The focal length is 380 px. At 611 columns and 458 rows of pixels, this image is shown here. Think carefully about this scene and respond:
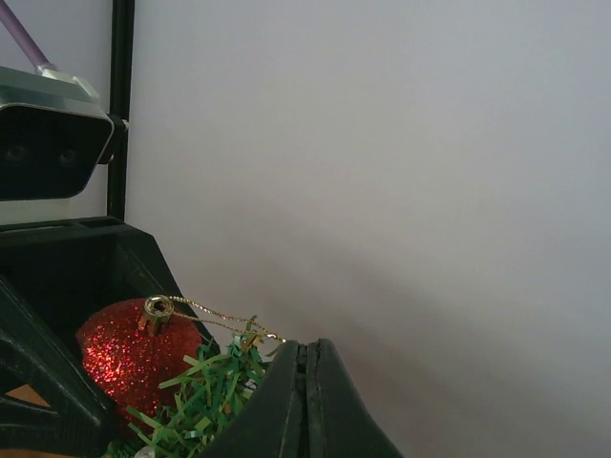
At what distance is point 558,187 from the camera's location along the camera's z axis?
33.9 cm

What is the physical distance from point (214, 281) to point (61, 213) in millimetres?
532

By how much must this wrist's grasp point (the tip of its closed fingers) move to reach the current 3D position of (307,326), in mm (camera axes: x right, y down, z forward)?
(3, 118, 470)

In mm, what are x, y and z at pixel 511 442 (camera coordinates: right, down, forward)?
(225, 235, 404)

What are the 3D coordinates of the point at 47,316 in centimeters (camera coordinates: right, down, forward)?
(-11.1, 3.8, 15.9)

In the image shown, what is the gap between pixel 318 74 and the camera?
47.5 centimetres

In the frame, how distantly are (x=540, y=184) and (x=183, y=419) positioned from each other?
36.4 centimetres

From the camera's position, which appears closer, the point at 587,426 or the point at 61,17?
the point at 587,426

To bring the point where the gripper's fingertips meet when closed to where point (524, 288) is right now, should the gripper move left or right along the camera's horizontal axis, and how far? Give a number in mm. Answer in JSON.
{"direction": "right", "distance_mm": 218}

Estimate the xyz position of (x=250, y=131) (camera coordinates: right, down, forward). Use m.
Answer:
(-0.083, -0.146, 0.568)

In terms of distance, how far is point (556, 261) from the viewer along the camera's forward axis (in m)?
0.35

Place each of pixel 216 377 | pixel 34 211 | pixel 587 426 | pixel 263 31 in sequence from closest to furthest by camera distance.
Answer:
pixel 216 377 → pixel 34 211 → pixel 587 426 → pixel 263 31

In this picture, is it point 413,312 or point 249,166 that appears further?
point 249,166

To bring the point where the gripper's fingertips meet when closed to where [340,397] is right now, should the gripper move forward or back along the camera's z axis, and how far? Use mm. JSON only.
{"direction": "back", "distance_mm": 32}

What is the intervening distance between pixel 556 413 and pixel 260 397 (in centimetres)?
43.3

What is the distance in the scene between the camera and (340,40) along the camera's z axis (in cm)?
44.8

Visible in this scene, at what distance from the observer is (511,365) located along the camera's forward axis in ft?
1.28

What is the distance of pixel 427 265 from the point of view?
43.1 centimetres

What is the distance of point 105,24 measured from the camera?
695 mm

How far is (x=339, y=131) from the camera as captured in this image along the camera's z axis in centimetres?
47.1

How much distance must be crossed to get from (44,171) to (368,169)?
36.6cm

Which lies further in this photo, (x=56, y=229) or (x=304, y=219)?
(x=304, y=219)

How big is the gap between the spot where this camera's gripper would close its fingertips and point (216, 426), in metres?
0.04

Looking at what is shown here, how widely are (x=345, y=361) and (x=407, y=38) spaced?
0.42m

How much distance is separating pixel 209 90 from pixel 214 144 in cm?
8.7

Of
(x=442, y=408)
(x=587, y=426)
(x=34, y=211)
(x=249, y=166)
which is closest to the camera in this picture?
(x=34, y=211)

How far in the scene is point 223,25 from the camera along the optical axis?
1.849ft
